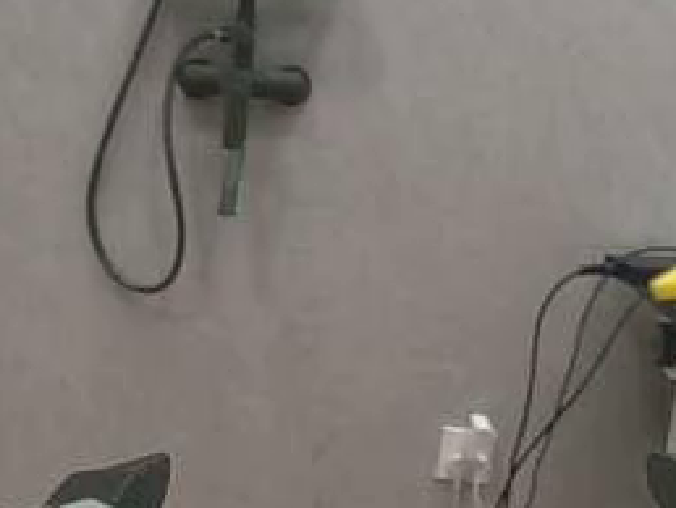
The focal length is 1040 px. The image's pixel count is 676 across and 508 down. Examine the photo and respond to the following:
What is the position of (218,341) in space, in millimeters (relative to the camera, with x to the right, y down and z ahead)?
(-185, 137, 1623)

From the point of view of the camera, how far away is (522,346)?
1627mm

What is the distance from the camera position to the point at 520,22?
153.0 cm

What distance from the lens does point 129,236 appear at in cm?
159.0

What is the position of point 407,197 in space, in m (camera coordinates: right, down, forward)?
(0.107, -0.086, 1.581)

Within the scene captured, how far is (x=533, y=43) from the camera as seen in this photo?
5.038 feet

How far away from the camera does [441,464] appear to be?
5.428 feet

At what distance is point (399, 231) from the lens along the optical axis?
1.591 metres

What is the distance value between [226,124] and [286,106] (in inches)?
5.29

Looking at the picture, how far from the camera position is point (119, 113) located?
155.1 cm

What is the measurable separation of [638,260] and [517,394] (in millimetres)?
340

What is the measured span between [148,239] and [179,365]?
0.205m

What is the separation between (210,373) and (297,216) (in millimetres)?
285

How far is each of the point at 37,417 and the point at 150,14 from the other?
0.655 metres

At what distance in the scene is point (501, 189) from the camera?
1579mm

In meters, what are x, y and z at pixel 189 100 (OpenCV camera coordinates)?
(-0.219, -0.228, 1.543)

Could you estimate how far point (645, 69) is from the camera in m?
1.544

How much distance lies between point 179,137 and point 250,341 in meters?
0.335
